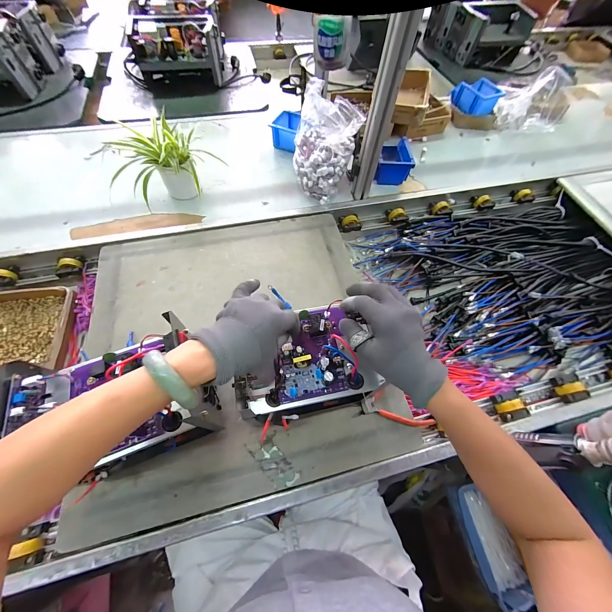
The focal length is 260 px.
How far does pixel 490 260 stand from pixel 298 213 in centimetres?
55.5

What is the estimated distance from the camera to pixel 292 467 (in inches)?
17.72

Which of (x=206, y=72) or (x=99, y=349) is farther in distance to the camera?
(x=206, y=72)

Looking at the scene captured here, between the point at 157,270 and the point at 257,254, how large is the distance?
238mm

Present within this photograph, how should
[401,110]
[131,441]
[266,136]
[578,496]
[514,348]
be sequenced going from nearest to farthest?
[131,441]
[578,496]
[514,348]
[401,110]
[266,136]

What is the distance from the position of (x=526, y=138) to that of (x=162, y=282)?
1360 mm

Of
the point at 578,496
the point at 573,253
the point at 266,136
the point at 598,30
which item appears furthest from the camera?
the point at 598,30

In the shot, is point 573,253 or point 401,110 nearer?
point 573,253

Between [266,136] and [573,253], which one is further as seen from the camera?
[266,136]

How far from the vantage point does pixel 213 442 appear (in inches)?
18.06

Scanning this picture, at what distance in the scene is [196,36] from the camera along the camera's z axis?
948 millimetres

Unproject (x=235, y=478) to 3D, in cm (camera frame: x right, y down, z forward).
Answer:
(-11.9, 28.9, 44.3)

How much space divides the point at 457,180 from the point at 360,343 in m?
0.81

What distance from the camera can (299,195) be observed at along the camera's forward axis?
2.472ft

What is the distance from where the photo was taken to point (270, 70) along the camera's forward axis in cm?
113.5

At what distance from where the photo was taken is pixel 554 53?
142.7 cm

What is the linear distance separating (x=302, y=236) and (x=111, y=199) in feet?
1.63

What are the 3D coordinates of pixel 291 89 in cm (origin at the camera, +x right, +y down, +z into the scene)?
(-4.8, -70.3, 86.0)

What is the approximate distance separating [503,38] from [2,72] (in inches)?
75.54

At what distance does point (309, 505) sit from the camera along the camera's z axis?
0.52 metres

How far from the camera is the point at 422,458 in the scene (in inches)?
17.73

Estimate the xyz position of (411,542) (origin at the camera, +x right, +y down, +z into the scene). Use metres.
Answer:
(0.373, 0.839, 0.936)

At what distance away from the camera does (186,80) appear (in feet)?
3.29
